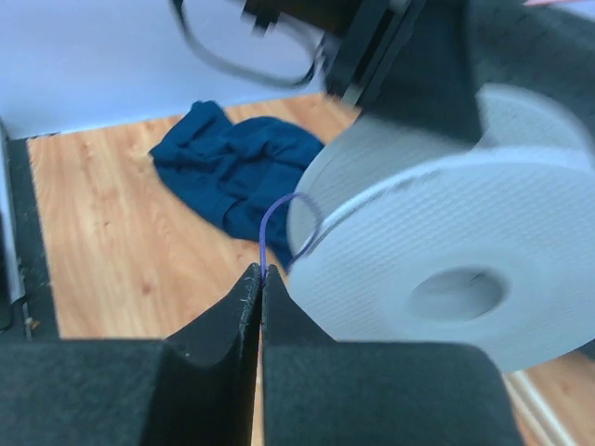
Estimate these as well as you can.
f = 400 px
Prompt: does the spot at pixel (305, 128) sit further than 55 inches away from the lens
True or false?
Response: False

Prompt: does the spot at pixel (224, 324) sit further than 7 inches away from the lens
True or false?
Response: False

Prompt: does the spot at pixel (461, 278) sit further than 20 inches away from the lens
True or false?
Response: False

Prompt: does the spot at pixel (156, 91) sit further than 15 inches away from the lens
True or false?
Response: True

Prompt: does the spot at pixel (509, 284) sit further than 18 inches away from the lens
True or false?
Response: False

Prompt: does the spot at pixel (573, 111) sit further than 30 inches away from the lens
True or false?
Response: False

